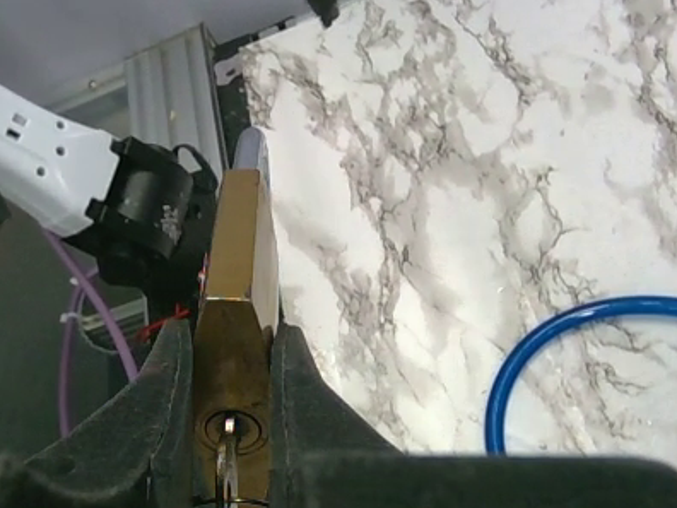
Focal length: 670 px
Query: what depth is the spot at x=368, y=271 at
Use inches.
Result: 20.3 in
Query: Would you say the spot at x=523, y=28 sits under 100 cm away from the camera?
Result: yep
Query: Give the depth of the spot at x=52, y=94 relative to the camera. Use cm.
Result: 71.7 cm
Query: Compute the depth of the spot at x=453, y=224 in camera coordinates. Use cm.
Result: 51.4 cm
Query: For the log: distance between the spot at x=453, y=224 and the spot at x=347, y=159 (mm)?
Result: 111 mm
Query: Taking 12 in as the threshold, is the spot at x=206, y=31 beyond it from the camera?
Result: yep
